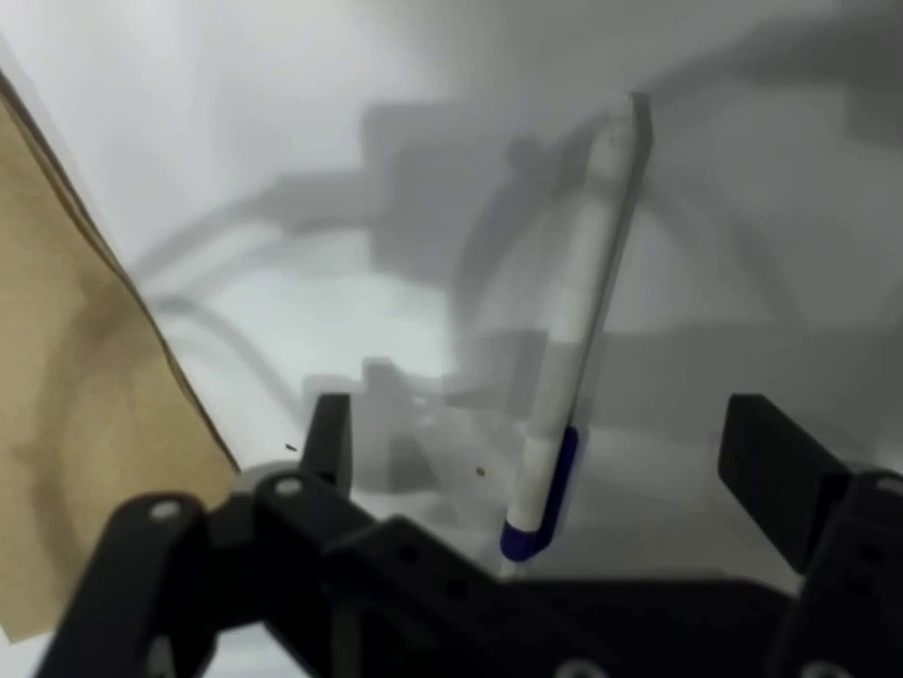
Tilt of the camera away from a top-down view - 21 deg
